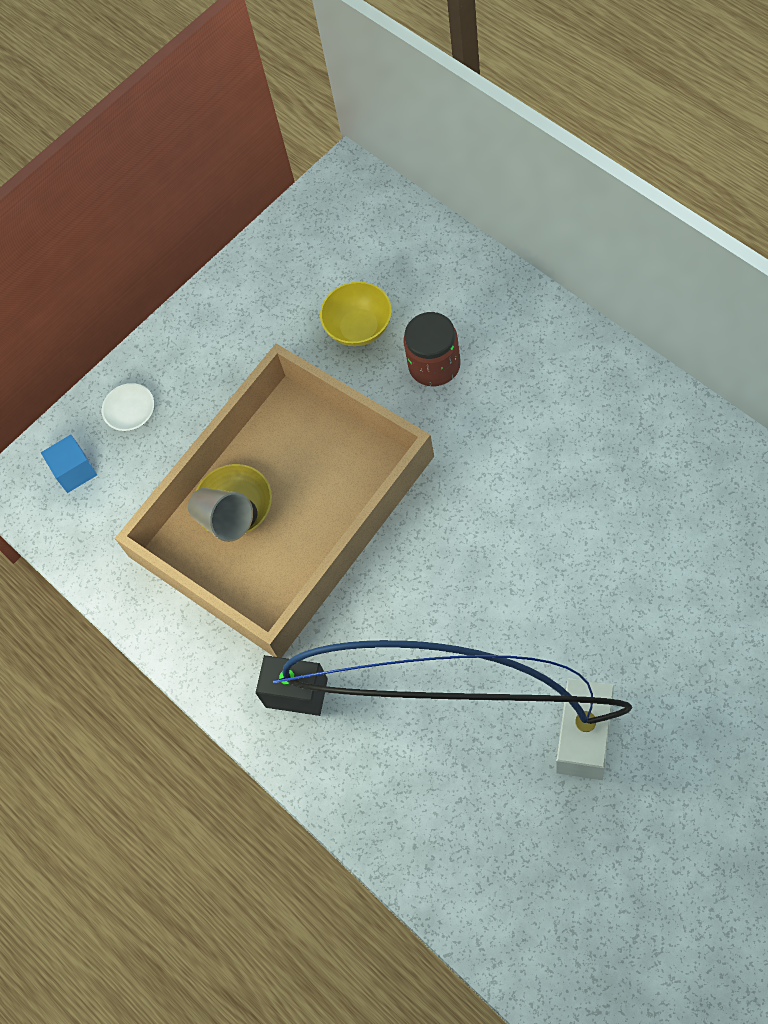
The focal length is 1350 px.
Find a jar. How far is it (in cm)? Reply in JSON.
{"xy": [432, 349], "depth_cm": 206.7}
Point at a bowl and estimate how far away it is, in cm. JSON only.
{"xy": [355, 313], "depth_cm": 222.1}
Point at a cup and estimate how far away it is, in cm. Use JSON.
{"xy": [221, 512], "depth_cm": 205.6}
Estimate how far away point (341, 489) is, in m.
2.10
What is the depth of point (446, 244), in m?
2.26
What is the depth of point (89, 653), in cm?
275.9
